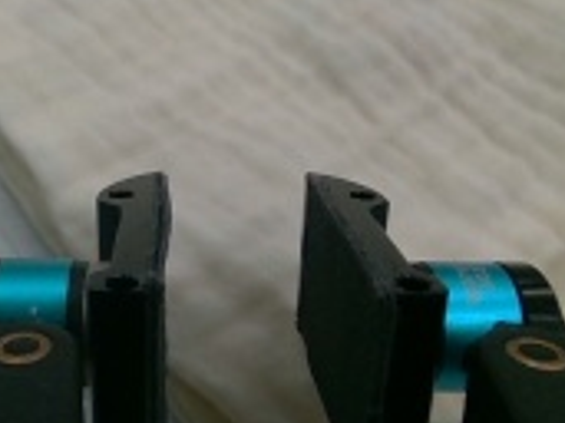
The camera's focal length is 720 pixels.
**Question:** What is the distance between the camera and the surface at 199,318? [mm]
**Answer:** About 122 millimetres

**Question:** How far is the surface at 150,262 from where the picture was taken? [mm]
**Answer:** About 75 millimetres

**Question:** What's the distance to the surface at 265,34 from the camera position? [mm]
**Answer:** About 163 millimetres

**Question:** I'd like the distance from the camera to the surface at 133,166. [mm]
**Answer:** About 135 millimetres

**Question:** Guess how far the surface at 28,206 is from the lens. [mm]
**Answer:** About 120 millimetres

